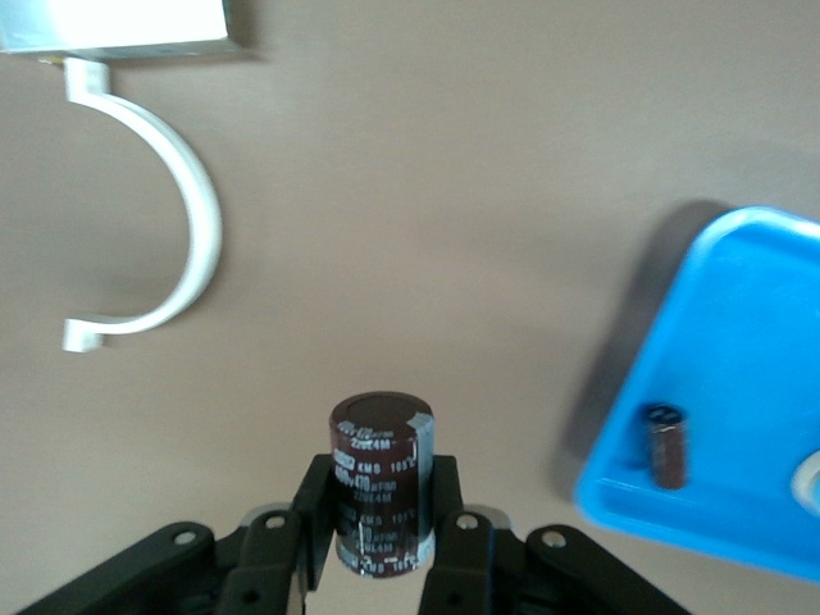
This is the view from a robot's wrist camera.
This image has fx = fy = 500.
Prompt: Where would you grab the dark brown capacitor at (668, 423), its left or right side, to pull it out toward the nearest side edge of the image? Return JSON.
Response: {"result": "right"}

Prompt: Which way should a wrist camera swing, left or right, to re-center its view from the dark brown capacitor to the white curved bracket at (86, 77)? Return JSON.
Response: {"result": "left"}

